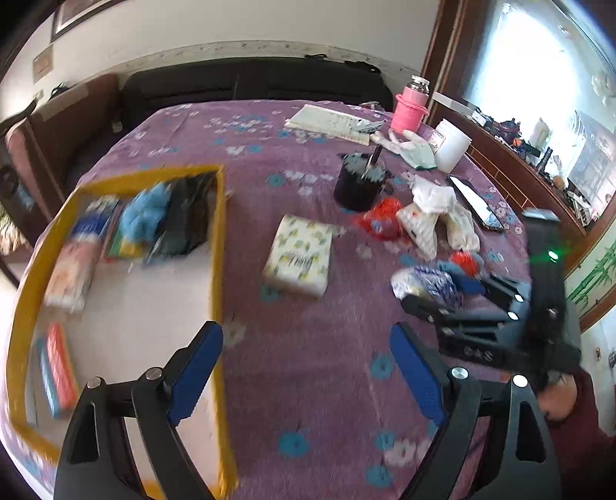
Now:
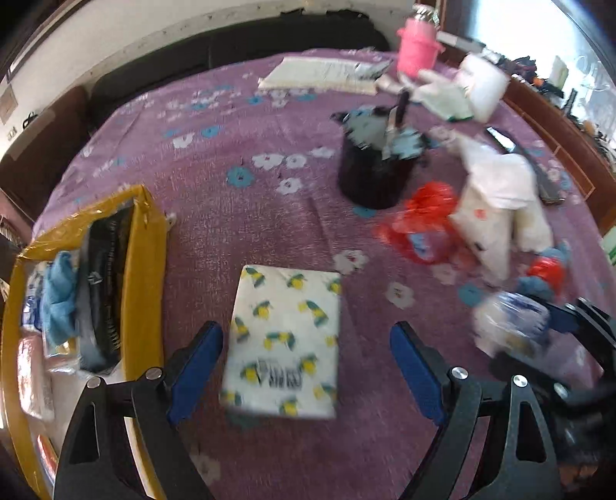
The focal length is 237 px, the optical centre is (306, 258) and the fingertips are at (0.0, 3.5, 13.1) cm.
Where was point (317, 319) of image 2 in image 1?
[321, 241]
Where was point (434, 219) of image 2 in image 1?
[387, 214]
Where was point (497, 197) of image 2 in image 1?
[426, 206]
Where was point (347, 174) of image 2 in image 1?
[340, 188]
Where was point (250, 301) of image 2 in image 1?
[288, 228]
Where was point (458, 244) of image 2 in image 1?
[402, 232]
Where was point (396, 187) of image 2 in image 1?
[368, 198]
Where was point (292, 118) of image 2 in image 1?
[310, 152]
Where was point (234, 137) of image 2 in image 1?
[272, 156]
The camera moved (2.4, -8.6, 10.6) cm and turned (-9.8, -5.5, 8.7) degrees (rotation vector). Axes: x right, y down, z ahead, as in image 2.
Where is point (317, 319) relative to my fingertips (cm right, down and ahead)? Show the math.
Same point in image 1: (321, 241)
Lens distortion: small
With the camera's turn undone = (321, 241) rotated by (9.8, 5.5, -8.7) degrees = (339, 195)
Shift in y = 195 - 319 = -124 px
Pixels from centre = 195 - 258 = -63 px
Depth = (focal length × move down - pixels from centre × move ahead) / shift = (237 × (-8.6) - (-63) × 10.6) / (-124) = (-2038.2 - (-667.8)) / (-124) = -1370.4 / (-124) = 11.1 cm
Right of the camera = (x - centre x) × depth / focal length = (317 - 306) × 11.1 / 237 = 0.5 cm
Down from the camera = (y - centre y) × depth / focal length = (319 - 258) × 11.1 / 237 = 2.9 cm
From the fingertips = (right, down, depth) - fingertips = (0.5, 2.9, 11.1) - (0.0, 3.5, 13.1) = (0.5, -0.6, -2.0) cm
Is that point where the fingertips would close? maybe
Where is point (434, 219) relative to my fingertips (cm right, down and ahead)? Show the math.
Same point in image 1: (387, 214)
Lens distortion: noticeable, but triangulation still works here
With the camera's turn undone = (387, 214) rotated by (9.8, 5.5, -8.7) degrees = (407, 153)
Shift in y = 153 - 219 = -66 px
Pixels from centre = 153 - 258 = -105 px
Depth = (focal length × move down - pixels from centre × move ahead) / shift = (237 × (-8.6) - (-105) × 10.6) / (-66) = (-2038.2 - (-1113)) / (-66) = -925.2 / (-66) = 14.0 cm
Right of the camera ≈ 8.5 cm
Down from the camera ≈ -2.6 cm
From the fingertips = (right, down, depth) - fingertips = (8.5, -2.6, 14.0) - (0.0, 3.5, 13.1) = (8.5, -6.1, 0.9) cm
Is that point where the fingertips would close? no
